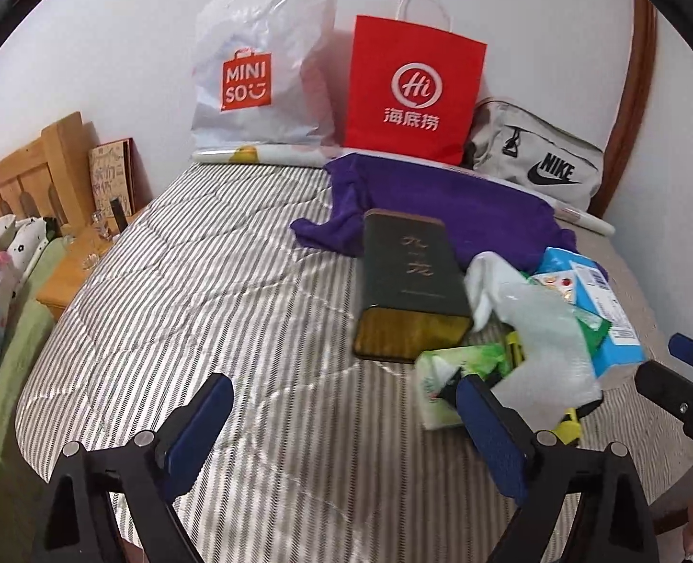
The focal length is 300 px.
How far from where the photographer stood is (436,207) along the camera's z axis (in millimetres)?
402

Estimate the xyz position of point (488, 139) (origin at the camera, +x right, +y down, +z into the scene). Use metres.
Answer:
(0.276, -0.279, 0.478)

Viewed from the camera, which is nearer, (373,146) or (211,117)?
(211,117)

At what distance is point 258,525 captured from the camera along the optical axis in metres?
0.13

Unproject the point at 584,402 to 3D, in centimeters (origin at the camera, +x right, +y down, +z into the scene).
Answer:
(16.7, 8.2, 14.2)

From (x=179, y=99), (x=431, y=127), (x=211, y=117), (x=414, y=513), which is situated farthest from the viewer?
(x=179, y=99)

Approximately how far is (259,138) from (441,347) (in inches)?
16.47

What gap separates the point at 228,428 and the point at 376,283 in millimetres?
141

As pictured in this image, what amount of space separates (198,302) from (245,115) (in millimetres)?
321

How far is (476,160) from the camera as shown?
52.8 cm

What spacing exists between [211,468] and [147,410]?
0.07 meters

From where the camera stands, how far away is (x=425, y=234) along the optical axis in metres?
0.24

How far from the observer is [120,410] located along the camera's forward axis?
15.8 cm

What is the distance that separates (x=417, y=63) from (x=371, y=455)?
53.4 cm

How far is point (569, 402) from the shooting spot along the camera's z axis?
0.14 meters

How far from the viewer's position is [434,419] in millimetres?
174

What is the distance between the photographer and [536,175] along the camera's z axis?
1.508 ft

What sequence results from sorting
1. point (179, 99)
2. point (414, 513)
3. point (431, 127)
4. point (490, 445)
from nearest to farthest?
point (490, 445)
point (414, 513)
point (431, 127)
point (179, 99)

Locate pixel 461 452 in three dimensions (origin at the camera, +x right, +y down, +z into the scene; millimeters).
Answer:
(83, 121, 173)

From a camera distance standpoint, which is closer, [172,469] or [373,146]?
[172,469]

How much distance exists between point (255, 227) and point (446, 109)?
387 mm

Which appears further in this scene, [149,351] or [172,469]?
[149,351]

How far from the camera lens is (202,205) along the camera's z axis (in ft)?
1.17
